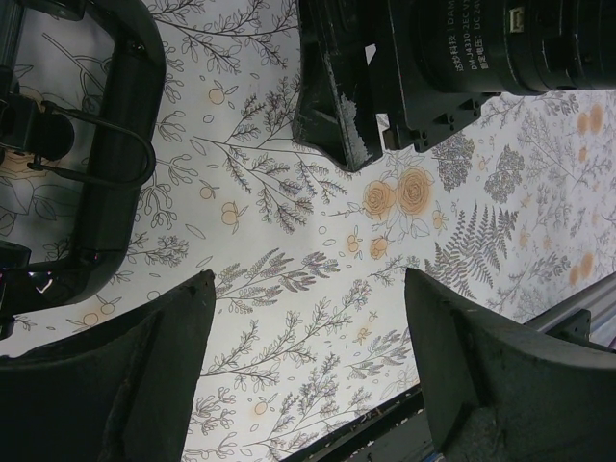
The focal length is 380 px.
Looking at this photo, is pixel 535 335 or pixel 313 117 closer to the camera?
pixel 535 335

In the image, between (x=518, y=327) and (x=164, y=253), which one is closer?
(x=518, y=327)

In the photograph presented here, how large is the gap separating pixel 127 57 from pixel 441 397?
0.181m

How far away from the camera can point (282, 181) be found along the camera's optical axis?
0.243 metres

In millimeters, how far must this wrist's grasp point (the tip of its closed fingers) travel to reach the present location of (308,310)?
124

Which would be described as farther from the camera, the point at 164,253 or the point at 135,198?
the point at 164,253

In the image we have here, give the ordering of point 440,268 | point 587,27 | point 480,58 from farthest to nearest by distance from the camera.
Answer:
point 440,268
point 480,58
point 587,27

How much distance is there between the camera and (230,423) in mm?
244

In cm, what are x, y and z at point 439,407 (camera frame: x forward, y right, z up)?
(11.0, 3.7, -5.1)

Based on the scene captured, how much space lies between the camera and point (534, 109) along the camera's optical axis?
40.4cm

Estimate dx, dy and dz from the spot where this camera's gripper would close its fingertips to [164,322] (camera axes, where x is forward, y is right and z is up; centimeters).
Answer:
(-5.0, -3.7, -0.4)

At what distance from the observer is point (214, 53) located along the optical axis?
8.20 inches

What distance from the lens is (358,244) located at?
28.7 cm

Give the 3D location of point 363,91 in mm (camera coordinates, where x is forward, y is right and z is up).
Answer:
(164, 22, 61)

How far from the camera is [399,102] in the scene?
6.02 inches

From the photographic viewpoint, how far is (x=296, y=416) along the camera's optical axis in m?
0.275

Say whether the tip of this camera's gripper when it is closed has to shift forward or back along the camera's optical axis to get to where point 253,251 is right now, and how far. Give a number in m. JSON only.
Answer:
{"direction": "forward", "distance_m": 0.089}

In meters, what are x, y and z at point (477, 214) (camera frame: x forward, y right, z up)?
(0.369, 0.161, 0.018)

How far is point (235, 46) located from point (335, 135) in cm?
8.1

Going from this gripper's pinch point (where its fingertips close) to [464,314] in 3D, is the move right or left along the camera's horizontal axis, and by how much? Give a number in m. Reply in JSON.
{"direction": "right", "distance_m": 0.041}

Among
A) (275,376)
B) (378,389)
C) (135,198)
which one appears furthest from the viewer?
(378,389)

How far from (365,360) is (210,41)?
0.253 metres

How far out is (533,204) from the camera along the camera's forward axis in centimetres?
42.8

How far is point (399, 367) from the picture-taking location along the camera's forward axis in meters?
0.333

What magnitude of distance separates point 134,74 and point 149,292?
11.1 cm

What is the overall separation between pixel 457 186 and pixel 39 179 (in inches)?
12.27

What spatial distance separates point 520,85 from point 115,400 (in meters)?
0.148
